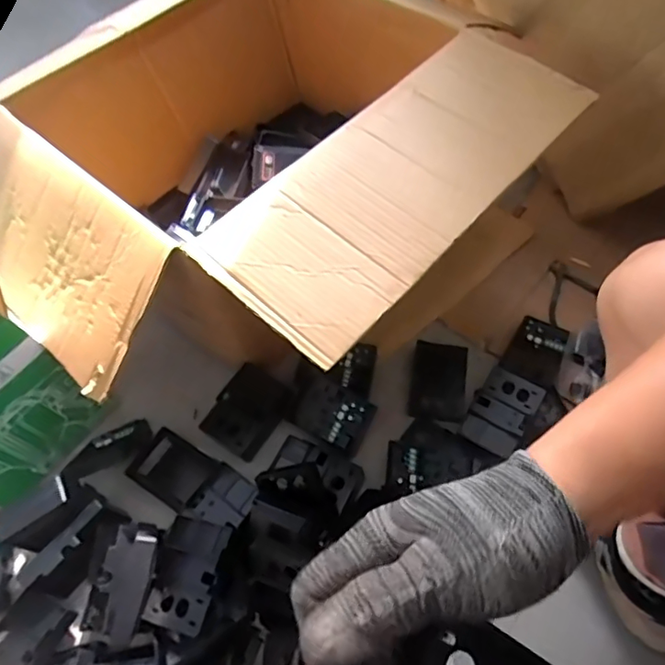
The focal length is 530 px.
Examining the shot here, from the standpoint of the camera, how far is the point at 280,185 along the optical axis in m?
0.636

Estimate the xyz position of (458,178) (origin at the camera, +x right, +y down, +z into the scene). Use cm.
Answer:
(15.4, -18.7, 61.9)

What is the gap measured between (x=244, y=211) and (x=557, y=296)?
0.552m

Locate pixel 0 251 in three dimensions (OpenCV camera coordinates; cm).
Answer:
(-45.4, -11.5, 77.5)

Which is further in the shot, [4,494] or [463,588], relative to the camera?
[4,494]

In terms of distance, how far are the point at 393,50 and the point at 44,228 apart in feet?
2.020

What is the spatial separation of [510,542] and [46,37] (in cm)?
251.3

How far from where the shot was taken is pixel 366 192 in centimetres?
62.7

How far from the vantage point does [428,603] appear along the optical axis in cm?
21.7

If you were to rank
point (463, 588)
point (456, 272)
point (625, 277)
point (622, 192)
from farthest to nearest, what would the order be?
point (456, 272) → point (622, 192) → point (625, 277) → point (463, 588)

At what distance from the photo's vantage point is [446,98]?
0.687 m

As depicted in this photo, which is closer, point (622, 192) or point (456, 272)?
point (622, 192)

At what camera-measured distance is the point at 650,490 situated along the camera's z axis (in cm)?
26.1

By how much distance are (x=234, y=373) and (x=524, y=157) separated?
56.3 cm

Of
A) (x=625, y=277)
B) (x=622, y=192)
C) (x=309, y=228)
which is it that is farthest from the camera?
(x=622, y=192)

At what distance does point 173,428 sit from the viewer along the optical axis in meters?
0.891

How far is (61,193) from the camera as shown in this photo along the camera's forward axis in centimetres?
72.9

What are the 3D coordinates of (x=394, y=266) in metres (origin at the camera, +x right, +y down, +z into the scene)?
(0.070, -0.073, 0.577)

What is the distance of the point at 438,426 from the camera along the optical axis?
802mm

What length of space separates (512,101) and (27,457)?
848mm

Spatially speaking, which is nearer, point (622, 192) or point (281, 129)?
point (622, 192)

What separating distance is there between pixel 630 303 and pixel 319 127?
827 mm

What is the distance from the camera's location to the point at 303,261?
59.1 cm
